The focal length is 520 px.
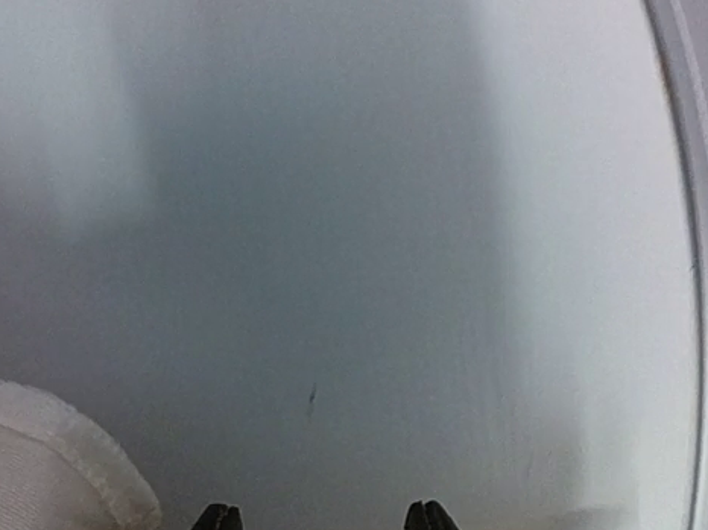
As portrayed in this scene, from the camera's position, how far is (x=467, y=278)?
15.6 centimetres

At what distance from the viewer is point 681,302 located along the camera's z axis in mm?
162

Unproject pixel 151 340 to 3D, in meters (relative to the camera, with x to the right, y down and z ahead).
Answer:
(-0.063, 0.024, 0.154)

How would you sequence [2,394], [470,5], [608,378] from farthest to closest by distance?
[608,378], [470,5], [2,394]

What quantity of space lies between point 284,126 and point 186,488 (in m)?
0.124

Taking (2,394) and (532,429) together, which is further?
(532,429)

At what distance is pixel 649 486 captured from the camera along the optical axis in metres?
0.173

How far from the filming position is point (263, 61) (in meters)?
0.144

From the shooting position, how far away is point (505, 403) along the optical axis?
16.3 centimetres

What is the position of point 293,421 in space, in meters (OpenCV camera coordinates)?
(-0.019, 0.050, 0.160)

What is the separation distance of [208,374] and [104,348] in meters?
0.036

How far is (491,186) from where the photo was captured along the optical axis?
15.3 cm

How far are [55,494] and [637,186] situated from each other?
0.645ft

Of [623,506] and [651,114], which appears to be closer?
[651,114]

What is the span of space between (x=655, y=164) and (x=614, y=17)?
51mm

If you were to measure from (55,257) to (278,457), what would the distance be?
9.8 cm

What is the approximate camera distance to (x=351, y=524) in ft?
0.548

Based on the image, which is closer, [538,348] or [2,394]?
[2,394]

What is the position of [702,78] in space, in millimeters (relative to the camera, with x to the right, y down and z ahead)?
(129, -68, 155)

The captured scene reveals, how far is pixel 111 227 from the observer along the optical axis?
14.8cm

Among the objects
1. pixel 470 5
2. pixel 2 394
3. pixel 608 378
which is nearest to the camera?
pixel 2 394

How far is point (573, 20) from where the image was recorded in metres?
0.146

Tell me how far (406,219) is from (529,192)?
1.56 inches
